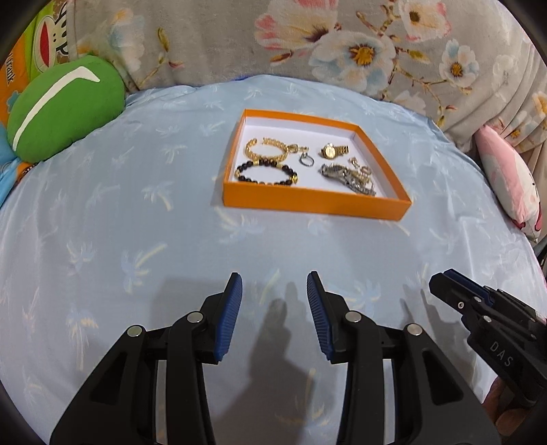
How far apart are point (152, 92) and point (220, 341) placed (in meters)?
0.562

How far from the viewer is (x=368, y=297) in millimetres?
156

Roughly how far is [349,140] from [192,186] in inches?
11.12

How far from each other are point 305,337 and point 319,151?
0.259 metres

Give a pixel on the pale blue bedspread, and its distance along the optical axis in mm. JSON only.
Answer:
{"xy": [137, 223], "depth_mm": 176}

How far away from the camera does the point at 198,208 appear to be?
198 millimetres

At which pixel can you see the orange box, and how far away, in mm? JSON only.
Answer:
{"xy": [315, 202], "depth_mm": 200}

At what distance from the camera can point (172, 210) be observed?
0.630ft

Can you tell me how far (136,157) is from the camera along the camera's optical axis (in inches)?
9.77

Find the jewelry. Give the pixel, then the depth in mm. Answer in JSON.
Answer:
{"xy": [268, 164], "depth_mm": 254}

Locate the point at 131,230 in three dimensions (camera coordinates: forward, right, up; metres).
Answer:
(0.168, -0.136, -0.008)

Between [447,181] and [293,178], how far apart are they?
360 mm

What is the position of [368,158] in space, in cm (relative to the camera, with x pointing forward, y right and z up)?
(30.0, 15.0, 10.2)

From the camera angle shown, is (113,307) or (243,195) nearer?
(113,307)

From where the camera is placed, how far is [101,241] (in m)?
0.154

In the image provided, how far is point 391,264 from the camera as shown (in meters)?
0.181

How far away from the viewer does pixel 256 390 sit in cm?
10.2

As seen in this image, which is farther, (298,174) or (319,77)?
(319,77)

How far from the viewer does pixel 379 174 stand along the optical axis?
27.0cm
